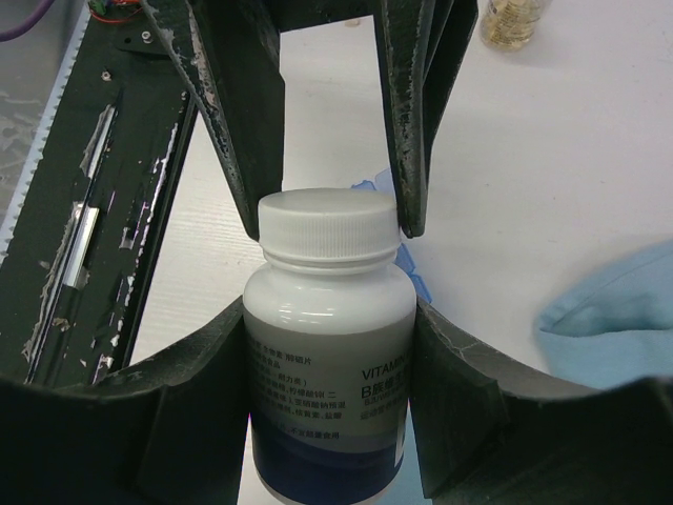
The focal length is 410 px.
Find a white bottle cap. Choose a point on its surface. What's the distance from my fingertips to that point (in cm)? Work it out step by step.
Where the fingertips would meet: at (331, 300), depth ~ 14.9 cm
White bottle cap: at (323, 225), depth ~ 9.6 cm
Forward = object depth - fingertip depth = 9.6 - 14.9 = -5.3 cm
Right of the fingertips ~ -0.1 cm
Down from the fingertips ~ -2.3 cm
Total distance = sqrt(forward**2 + right**2 + down**2) = sqrt((-5.3)**2 + (-0.1)**2 + (-2.3)**2) = 5.8 cm
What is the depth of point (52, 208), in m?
0.35
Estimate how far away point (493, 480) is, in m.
0.07
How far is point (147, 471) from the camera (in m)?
0.06
